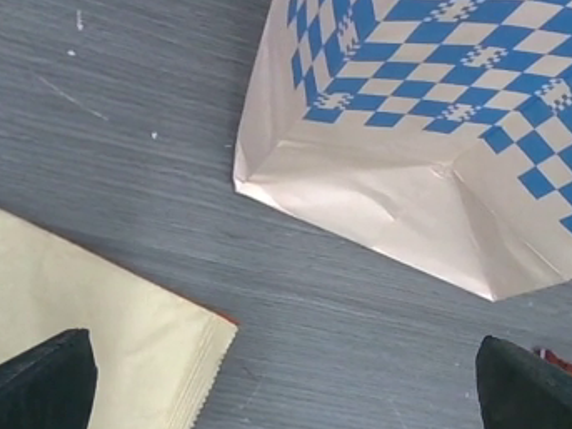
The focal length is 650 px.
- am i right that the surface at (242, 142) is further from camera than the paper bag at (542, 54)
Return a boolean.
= True
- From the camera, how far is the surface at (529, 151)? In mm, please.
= 238
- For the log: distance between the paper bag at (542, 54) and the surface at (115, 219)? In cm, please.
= 19.8
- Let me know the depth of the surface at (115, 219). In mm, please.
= 307
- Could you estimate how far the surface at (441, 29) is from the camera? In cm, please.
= 17.7
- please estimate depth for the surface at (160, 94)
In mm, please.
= 326
